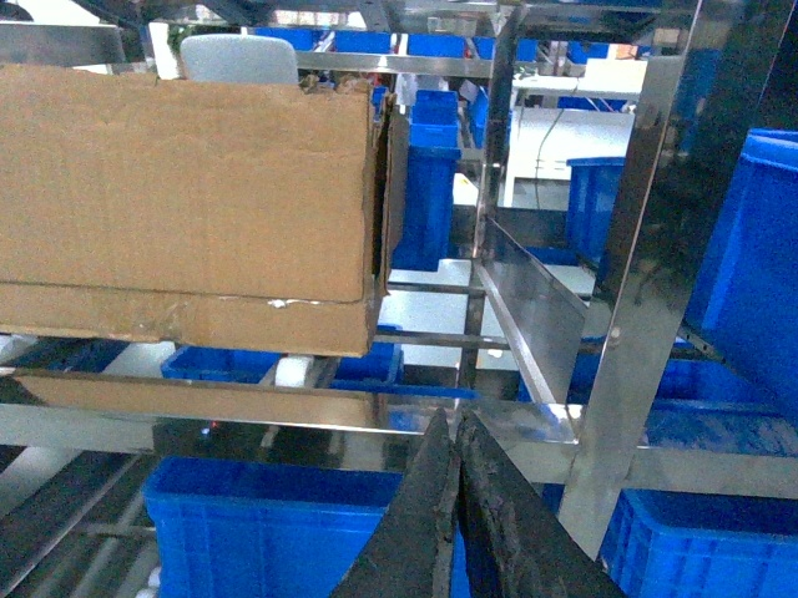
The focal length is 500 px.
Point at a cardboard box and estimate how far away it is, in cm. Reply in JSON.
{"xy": [215, 214], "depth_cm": 33.9}
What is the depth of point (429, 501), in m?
0.07
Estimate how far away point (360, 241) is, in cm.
33.9
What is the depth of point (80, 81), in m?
0.32
